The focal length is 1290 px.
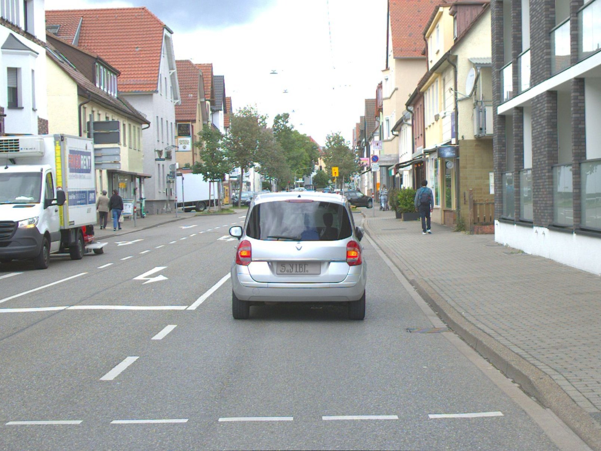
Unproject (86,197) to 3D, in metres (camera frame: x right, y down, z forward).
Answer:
(-5.01, -0.64, 30.20)

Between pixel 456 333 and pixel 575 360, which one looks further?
pixel 456 333

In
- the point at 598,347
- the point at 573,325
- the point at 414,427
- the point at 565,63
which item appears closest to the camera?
the point at 414,427

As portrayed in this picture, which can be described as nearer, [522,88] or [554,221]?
[554,221]

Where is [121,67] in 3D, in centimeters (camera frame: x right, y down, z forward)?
(-961, -839, 6893)

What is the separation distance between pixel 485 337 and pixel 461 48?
3607cm

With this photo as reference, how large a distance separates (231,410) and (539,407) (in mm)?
2136

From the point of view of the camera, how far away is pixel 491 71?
4051cm

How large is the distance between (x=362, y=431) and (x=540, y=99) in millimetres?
20451

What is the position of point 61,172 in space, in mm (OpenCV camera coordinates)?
(-5366, -1186, 28872)

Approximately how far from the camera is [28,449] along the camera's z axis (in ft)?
25.4

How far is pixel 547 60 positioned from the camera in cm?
2625

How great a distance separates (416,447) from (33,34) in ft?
130

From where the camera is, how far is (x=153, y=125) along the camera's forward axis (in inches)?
3088

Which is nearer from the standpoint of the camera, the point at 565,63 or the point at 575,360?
the point at 575,360

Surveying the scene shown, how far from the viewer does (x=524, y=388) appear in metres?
9.99

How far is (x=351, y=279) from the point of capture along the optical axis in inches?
590

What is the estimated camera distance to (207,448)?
765cm

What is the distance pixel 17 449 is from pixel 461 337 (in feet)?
23.9

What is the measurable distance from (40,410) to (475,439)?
329 centimetres

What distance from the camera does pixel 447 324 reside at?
51.3ft

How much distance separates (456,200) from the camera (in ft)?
157

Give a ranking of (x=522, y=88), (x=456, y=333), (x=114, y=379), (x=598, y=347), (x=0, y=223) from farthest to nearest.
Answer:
(x=522, y=88), (x=0, y=223), (x=456, y=333), (x=598, y=347), (x=114, y=379)
